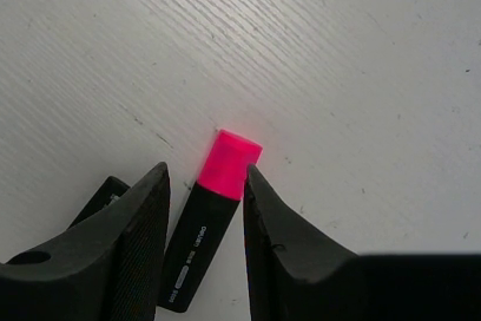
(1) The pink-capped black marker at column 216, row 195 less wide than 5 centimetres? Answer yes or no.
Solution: Yes
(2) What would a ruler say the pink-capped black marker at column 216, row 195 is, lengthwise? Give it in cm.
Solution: 10.4 centimetres
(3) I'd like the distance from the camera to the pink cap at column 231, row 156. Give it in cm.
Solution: 25.4 centimetres
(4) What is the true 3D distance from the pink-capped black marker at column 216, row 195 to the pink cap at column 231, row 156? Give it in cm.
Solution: 2.3 centimetres
